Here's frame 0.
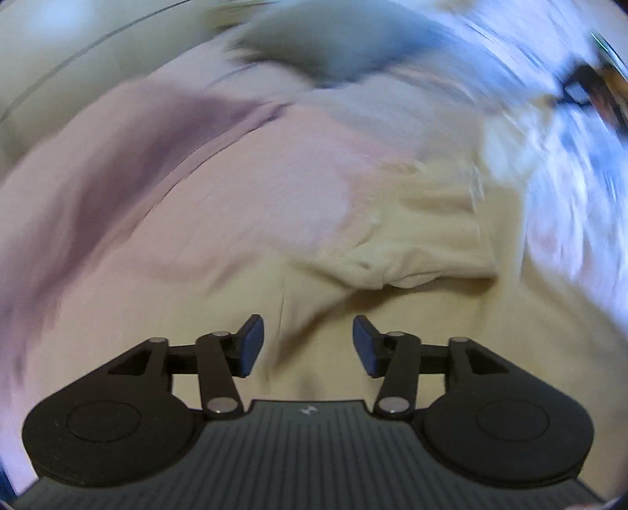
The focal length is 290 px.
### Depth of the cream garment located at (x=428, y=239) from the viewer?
~10.0 in

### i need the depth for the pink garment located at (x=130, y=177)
~13.6 in

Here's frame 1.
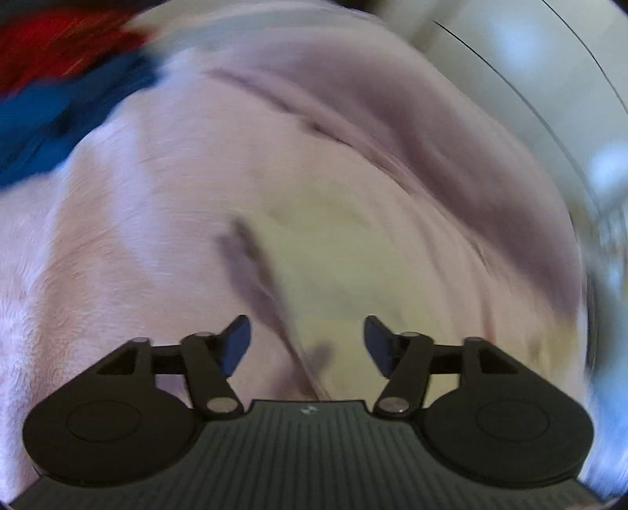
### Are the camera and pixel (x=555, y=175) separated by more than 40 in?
Yes

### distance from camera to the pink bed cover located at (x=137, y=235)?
~5.9 in

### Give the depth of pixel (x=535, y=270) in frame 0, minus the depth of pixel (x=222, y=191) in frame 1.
1.3 in

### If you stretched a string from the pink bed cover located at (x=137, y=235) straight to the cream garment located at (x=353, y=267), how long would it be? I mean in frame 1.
~6.0 in

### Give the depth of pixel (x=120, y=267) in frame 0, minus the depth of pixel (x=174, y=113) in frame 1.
3.9 in

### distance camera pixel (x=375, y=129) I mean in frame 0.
~14.9 in

